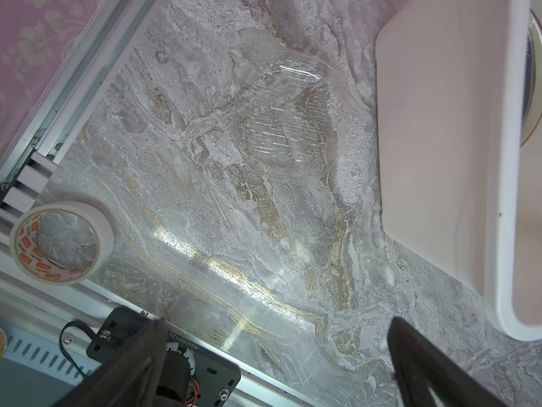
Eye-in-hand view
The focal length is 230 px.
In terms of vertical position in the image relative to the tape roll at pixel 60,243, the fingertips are further down.
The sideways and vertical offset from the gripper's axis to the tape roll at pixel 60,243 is 25.9 cm left and 7.9 cm down.
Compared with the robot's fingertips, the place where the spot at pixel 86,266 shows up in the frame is higher.
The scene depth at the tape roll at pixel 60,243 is 27.5 cm.
